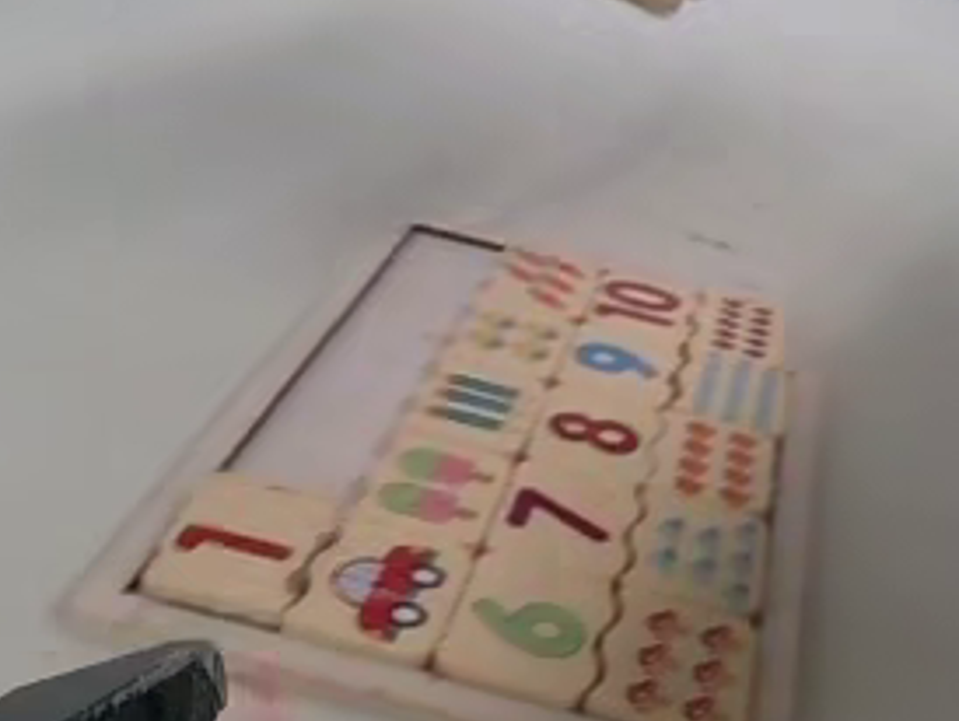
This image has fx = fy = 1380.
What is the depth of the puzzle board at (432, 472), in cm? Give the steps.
Physical size ≈ 12.8 cm
Edges: (219, 419), (806, 566)
Size in the image = √((806 − 219)² + (566 − 419)²) = 605 px
Depth = focal length × physical size / size in the image = 1380 × 12.8 / 605 = 29.2 cm
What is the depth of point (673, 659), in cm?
25.4
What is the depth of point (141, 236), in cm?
35.6
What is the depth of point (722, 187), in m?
0.464
